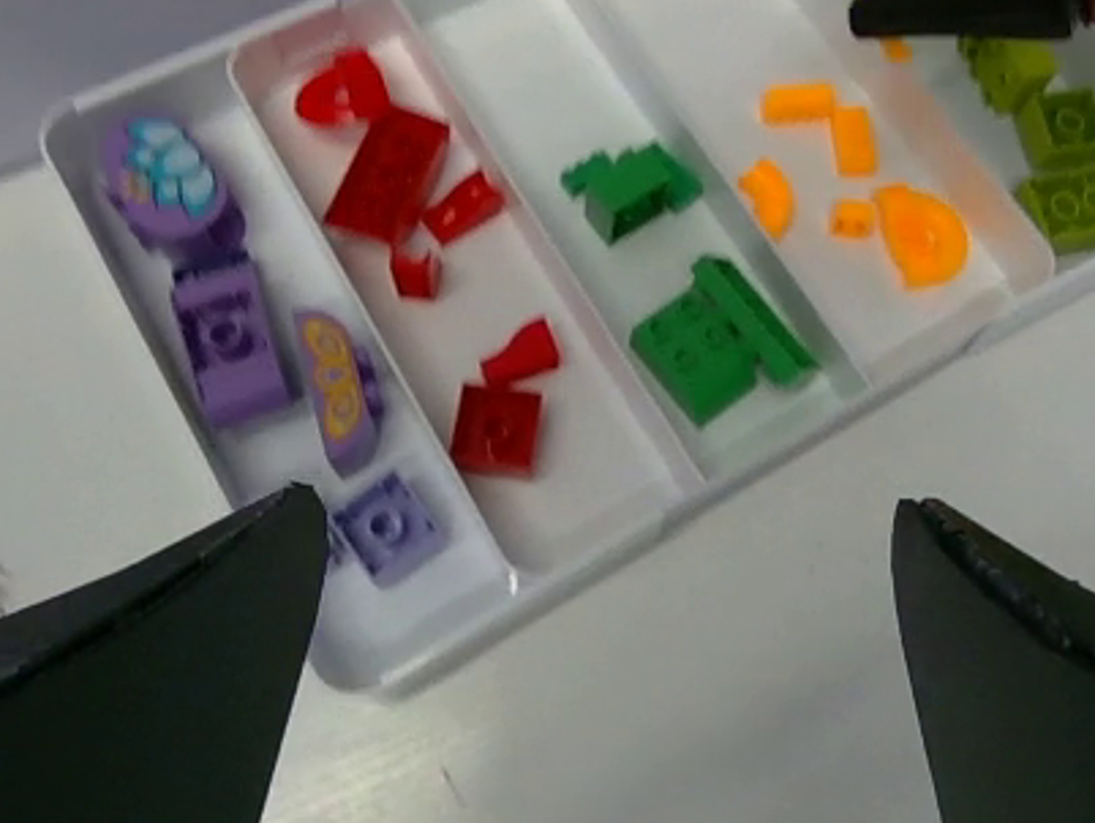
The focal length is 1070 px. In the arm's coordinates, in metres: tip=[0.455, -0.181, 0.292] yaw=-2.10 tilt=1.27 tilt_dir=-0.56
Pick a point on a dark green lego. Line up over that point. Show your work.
Dark green lego: at (630, 189)
Spot straight below the gripper: (572, 706)
Error right in the picture ≈ 0.016 m
Error up in the picture ≈ 0.205 m
Picture right, in the arm's axes = (cos(yaw), sin(yaw)) = (cos(-2.10), sin(-2.10)) = (-0.505, -0.863)
Picture up, in the arm's axes = (-sin(yaw), cos(yaw)) = (0.863, -0.505)
Move = error right × picture right + error up × picture up = 0.016 × (-0.505, -0.863) + 0.205 × (0.863, -0.505) = (0.169, -0.117) m
New position = tip + move = (0.455, -0.181) + (0.169, -0.117) = (0.624, -0.298) m
Length of the move = √(0.169² + (-0.117)²) = 0.206 m
Lined up to begin with (within 0.02 m)? 0.206 ≥ 0.02, so no
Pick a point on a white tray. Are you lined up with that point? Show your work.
White tray: at (625, 23)
Spot straight below the gripper: (572, 706)
Error right in the picture ≈ 0.014 m
Error up in the picture ≈ 0.315 m
Picture right, in the arm's axes = (cos(yaw), sin(yaw)) = (cos(-2.10), sin(-2.10)) = (-0.505, -0.863)
Picture up, in the arm's axes = (-sin(yaw), cos(yaw)) = (0.863, -0.505)
Move = error right × picture right + error up × picture up = 0.014 × (-0.505, -0.863) + 0.315 × (0.863, -0.505) = (0.265, -0.171) m
New position = tip + move = (0.455, -0.181) + (0.265, -0.171) = (0.720, -0.352) m
Length of the move = √(0.265² + (-0.171)²) = 0.315 m
Lined up (within 0.02 m)? 0.315 ≥ 0.02, so no
